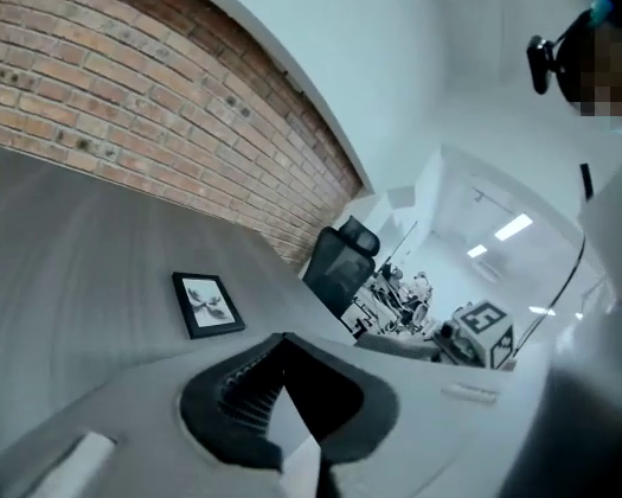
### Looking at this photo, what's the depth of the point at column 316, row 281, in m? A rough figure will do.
about 1.18 m

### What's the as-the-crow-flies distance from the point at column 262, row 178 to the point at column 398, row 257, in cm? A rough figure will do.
about 263 cm

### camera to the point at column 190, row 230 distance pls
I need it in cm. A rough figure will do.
about 50 cm

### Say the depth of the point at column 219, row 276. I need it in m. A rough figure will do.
about 0.43 m

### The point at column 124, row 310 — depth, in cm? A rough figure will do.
about 18 cm

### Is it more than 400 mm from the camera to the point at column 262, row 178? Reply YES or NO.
YES

